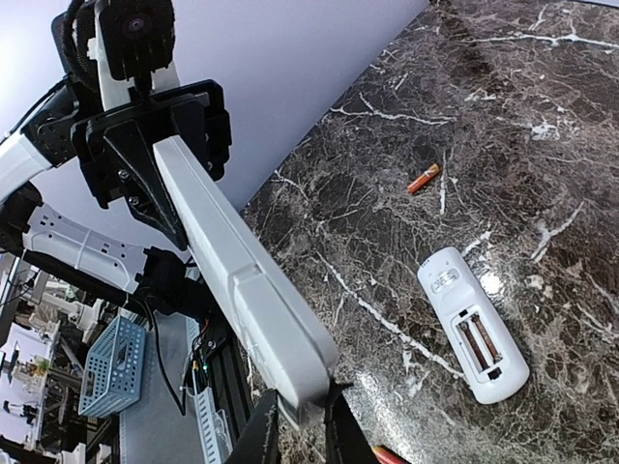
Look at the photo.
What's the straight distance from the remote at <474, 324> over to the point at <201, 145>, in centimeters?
23.0 cm
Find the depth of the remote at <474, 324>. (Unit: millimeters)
226 mm
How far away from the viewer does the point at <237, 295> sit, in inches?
3.7 in
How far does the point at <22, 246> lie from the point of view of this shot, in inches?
14.5 in
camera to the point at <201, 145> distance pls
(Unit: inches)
6.8 in
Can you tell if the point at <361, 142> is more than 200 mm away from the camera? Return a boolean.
true
